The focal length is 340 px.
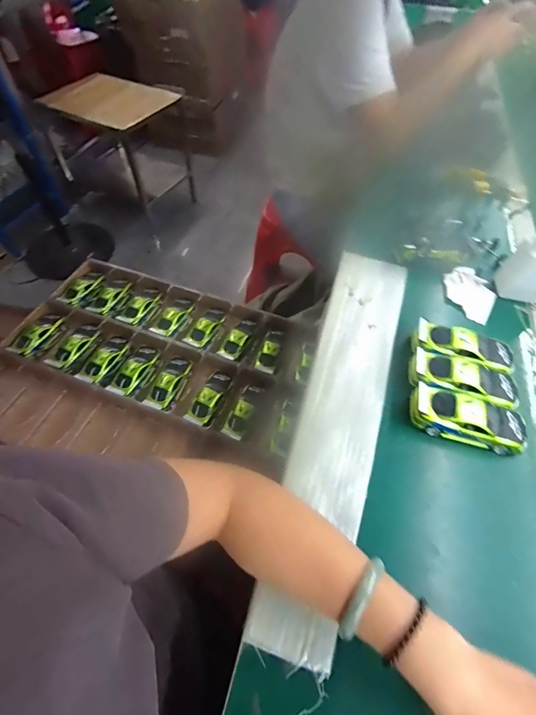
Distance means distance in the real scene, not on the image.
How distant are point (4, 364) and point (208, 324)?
417mm

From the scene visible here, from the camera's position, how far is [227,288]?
1.47 metres

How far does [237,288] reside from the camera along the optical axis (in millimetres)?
1469

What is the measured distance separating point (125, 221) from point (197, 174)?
17.96 inches

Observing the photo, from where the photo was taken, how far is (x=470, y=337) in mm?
444

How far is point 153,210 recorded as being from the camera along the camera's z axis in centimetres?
175.3

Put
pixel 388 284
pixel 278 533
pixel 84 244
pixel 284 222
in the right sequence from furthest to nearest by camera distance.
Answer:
pixel 84 244 > pixel 284 222 > pixel 388 284 > pixel 278 533

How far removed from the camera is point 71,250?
1.54m

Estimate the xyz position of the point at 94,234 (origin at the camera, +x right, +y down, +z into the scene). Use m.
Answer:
(-0.779, -0.550, 1.529)

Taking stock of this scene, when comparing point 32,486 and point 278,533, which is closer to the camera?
point 32,486

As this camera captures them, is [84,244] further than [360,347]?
Yes

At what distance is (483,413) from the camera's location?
39.2cm

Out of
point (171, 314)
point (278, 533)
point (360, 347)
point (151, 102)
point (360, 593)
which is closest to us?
point (360, 593)

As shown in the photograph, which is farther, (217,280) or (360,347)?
(217,280)

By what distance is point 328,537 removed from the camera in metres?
0.32

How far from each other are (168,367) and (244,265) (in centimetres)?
86.0

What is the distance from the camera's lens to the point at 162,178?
1.57m

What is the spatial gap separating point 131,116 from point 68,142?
2.621ft

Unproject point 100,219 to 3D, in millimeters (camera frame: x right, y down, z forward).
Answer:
(-907, -744, 1840)

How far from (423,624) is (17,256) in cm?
194.2

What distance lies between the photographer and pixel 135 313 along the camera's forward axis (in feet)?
2.52

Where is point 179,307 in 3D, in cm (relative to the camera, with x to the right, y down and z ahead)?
(-20.8, -11.7, 79.6)

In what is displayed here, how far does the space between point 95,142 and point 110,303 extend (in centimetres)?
165.7
